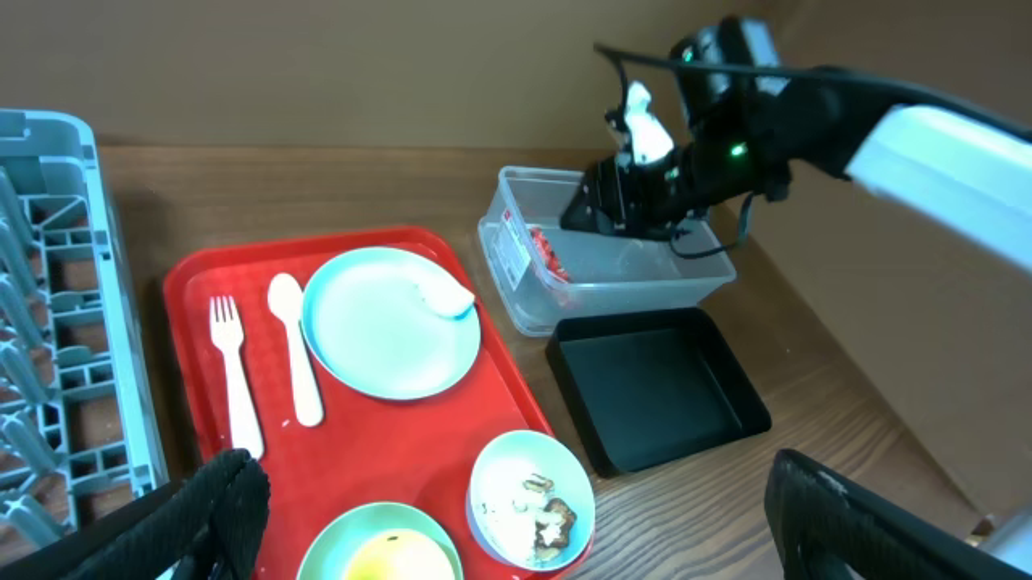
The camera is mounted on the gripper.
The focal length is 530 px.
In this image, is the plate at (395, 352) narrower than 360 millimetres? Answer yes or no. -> Yes.
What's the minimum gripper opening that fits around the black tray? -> Approximately 181 millimetres.
